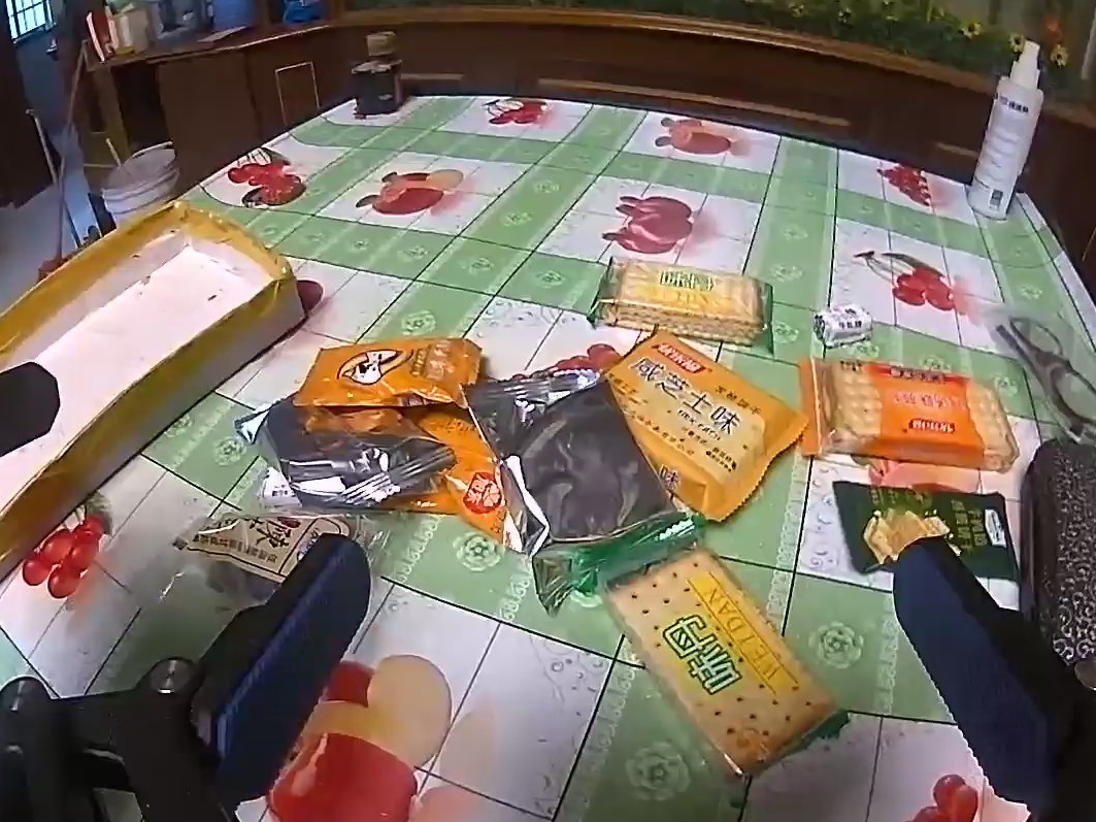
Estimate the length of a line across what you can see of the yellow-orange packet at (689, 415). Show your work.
Actual span ~ 9.0 cm
Edges: (622, 359), (762, 476)
Span in pixels = sqrt((762 - 622)**2 + (476 - 359)**2) = 182 px
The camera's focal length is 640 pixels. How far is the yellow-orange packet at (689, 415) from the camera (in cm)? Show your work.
Distance = focal length * actual span / span in pixels = 640 * 9.0 / 182 = 31.6 cm
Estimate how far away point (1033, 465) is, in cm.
26.5
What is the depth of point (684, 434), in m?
0.285
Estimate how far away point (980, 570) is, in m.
0.242
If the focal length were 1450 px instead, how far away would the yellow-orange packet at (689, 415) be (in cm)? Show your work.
Distance = focal length * actual span / span in pixels = 1450 * 9.0 / 182 = 71.7 cm
